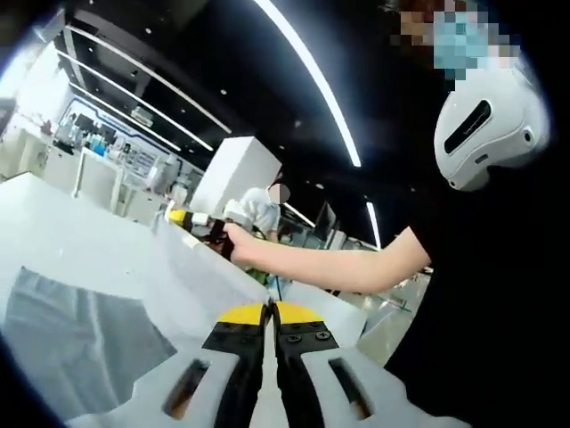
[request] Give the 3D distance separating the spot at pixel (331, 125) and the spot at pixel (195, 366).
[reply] 2.91 m
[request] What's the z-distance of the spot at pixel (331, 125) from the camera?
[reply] 2.46 m
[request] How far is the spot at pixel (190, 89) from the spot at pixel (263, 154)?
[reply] 2.08 m
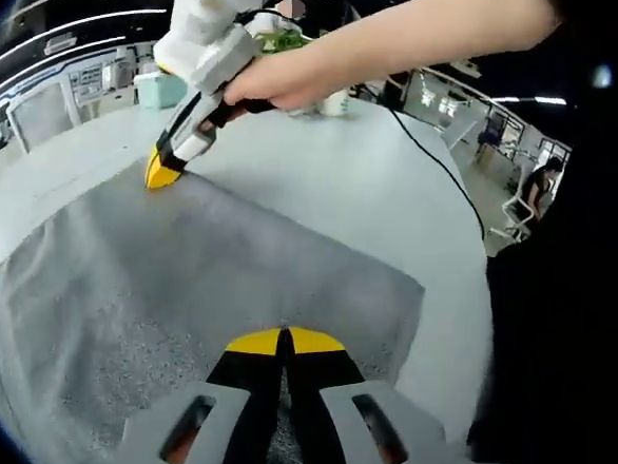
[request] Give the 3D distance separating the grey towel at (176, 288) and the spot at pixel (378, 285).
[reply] 0.14 m
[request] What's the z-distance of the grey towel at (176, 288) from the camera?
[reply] 0.12 m
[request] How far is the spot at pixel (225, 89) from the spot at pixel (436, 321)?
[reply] 0.25 m
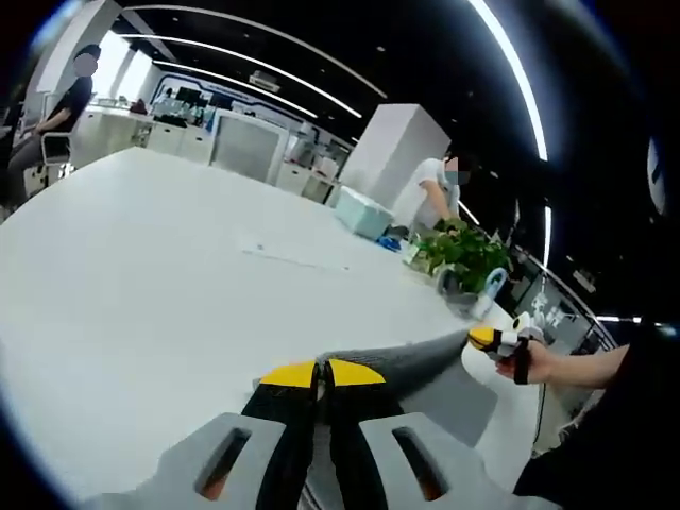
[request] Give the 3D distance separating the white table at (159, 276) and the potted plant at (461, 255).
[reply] 0.83 m
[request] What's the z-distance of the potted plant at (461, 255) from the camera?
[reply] 0.70 m
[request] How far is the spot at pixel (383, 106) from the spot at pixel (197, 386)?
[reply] 4.51 m
